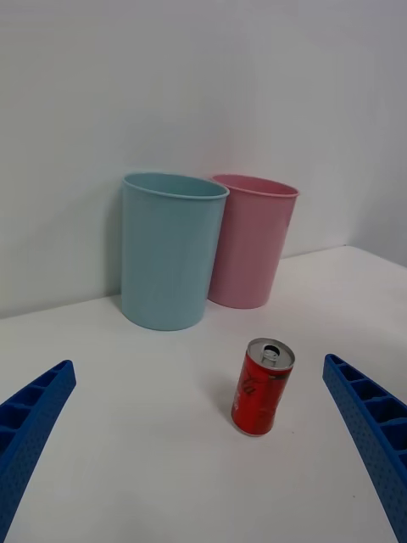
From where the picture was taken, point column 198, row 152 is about 60 cm away.
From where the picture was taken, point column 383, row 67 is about 80 cm away.
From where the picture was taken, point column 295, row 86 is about 67 cm away.
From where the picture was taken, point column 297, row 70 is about 65 cm away.
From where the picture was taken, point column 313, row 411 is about 43 cm away.
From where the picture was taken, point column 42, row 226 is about 50 cm away.
